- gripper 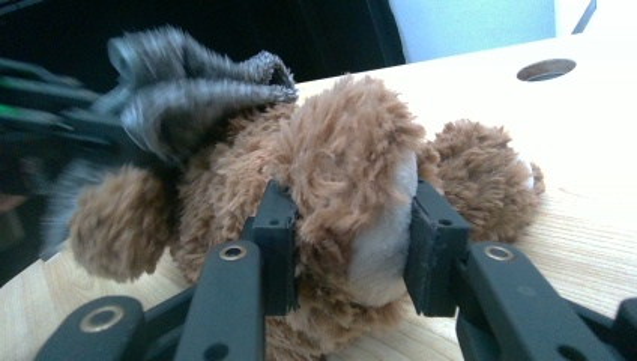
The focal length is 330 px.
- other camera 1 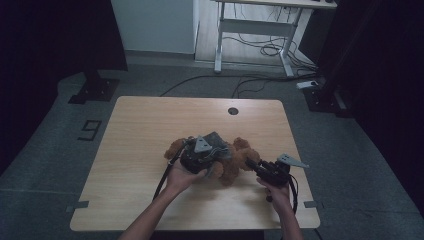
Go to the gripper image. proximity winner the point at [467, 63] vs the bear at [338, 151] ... the bear at [338, 151]
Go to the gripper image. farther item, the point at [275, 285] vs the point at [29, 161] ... the point at [29, 161]
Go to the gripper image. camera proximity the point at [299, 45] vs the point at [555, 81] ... the point at [555, 81]
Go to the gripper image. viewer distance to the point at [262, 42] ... 153 centimeters
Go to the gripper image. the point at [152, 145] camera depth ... 16 centimeters
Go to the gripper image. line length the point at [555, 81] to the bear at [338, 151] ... 32 centimeters
